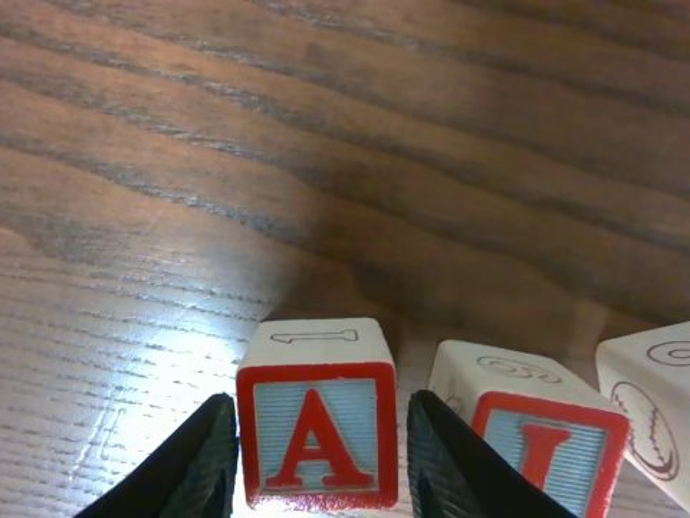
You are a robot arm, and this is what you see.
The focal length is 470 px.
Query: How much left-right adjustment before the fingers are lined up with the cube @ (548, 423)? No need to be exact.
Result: right 0.04 metres
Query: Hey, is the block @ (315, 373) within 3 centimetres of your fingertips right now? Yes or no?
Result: yes
